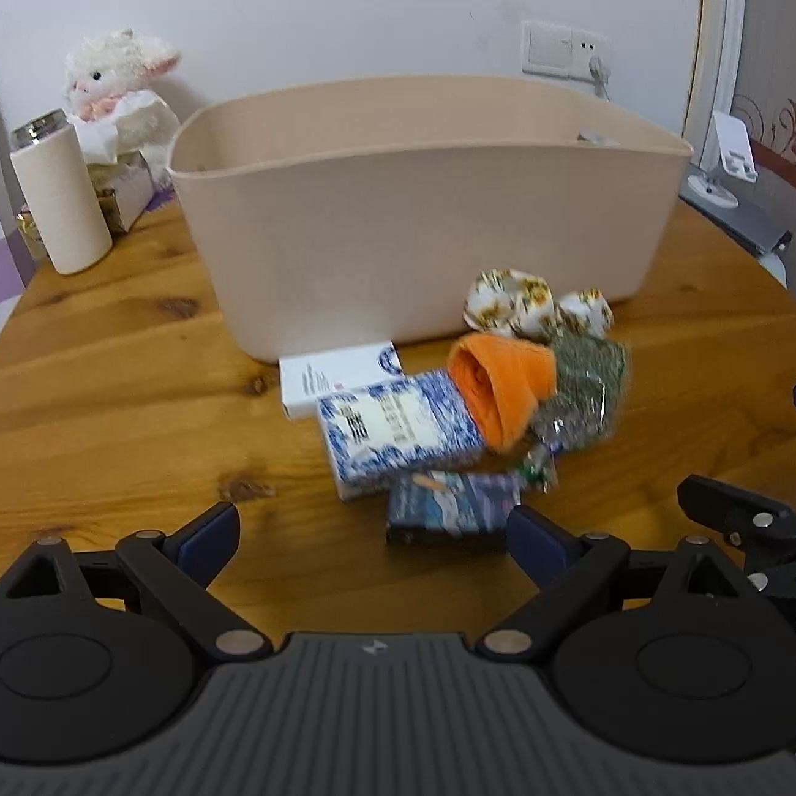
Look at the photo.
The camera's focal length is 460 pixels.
(1) To move the plush lamb off the picture by the shortest route, should it be slid right or left?
A. right
B. left
Solution: B.
(2) If you resized a life-size image of the blue-and-white patterned box at (386, 429) to match the actual dimensions of the beige tub at (345, 214), would you be shrinking it?
A. yes
B. no
Solution: B.
